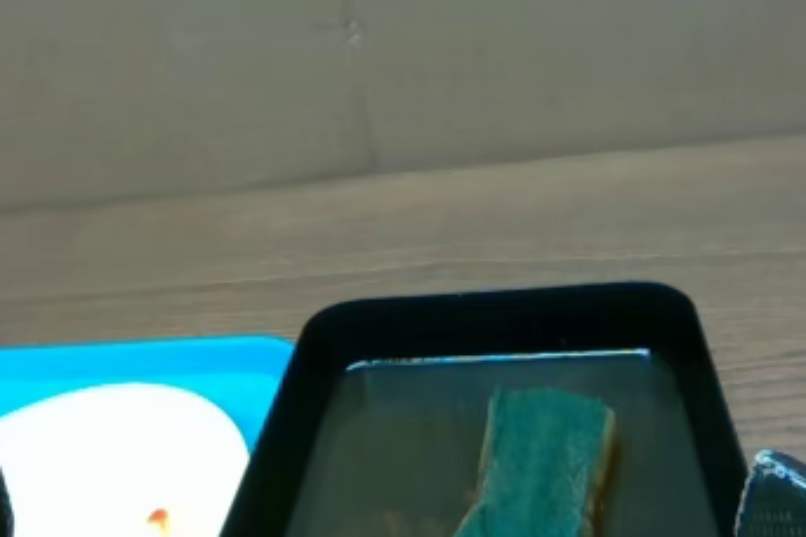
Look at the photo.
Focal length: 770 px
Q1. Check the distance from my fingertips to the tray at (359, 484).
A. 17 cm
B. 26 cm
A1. B

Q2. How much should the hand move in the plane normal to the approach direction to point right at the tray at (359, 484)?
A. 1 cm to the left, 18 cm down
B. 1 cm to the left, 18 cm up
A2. A

